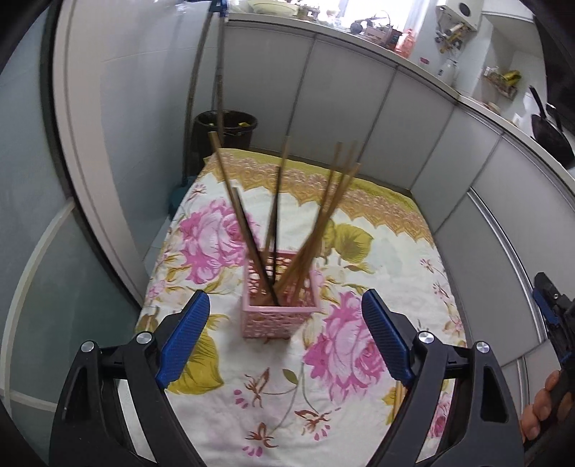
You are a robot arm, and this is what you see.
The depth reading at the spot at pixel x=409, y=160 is 107.6 cm.
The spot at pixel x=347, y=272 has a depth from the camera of 38.1 cm.
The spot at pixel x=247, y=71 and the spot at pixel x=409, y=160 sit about 97.0 cm from each other.
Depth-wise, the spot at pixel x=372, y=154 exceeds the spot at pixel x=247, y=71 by 29.1 cm.
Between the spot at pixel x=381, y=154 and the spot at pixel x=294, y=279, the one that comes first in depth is the spot at pixel x=294, y=279.
